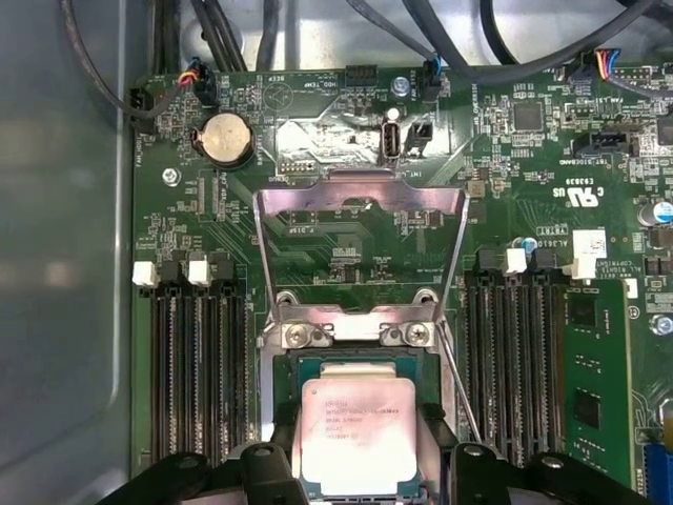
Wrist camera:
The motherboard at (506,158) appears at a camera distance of seven inches.
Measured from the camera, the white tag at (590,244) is seven inches away.
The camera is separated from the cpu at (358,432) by six inches.
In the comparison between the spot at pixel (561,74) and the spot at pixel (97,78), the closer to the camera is the spot at pixel (97,78).
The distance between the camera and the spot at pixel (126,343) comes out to six inches.
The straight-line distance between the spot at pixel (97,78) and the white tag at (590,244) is eight inches.
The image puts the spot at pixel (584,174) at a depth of seven inches.
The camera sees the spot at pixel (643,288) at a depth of six inches.
